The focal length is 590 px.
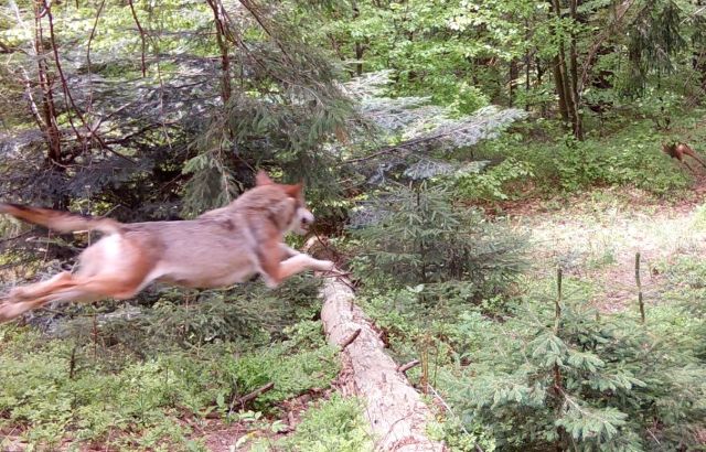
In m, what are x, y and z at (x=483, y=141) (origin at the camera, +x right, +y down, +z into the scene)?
(3.15, -2.04, 14.27)

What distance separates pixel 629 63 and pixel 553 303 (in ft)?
40.9

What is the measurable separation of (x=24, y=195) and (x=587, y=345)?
6.70 m

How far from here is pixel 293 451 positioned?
448cm

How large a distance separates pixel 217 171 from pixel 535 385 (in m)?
4.12

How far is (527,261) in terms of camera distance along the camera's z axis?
27.3 feet

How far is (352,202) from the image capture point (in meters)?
9.77

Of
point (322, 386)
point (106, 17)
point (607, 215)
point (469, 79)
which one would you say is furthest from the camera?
point (469, 79)

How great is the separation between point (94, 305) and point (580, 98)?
14563 millimetres

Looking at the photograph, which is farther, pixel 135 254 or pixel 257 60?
pixel 257 60

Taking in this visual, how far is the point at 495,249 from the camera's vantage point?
8180mm

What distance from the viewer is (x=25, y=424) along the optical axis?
464 cm

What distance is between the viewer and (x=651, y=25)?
13.5m

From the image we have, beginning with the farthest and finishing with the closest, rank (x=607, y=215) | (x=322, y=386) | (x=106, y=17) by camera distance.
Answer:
(x=607, y=215) > (x=106, y=17) > (x=322, y=386)

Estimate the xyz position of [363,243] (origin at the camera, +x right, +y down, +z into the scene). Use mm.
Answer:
(160, 260, 9008)

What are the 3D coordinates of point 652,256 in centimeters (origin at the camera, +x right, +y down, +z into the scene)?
(533, 54, 1053)

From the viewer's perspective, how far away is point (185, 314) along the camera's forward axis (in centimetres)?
628

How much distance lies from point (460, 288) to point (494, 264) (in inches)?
45.6

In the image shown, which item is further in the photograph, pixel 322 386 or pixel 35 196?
pixel 35 196

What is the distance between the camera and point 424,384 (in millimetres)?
5316

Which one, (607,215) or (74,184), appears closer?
(74,184)

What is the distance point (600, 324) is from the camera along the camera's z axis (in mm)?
4145

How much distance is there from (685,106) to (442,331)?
13.5m
